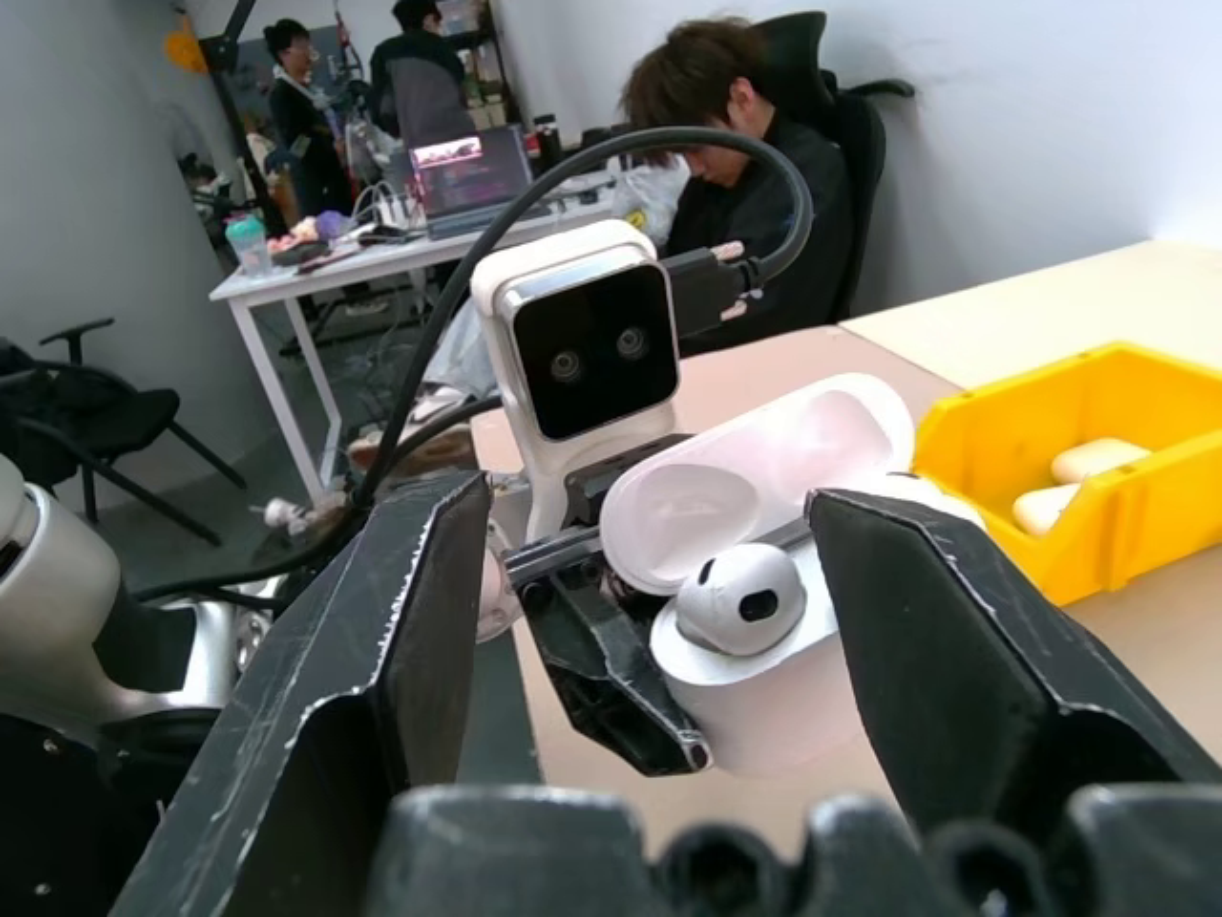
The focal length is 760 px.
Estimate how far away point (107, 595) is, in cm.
28.6
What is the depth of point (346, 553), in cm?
7.2
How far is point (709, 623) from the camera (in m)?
0.105
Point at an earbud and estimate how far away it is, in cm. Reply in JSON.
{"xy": [745, 600], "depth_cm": 10.3}
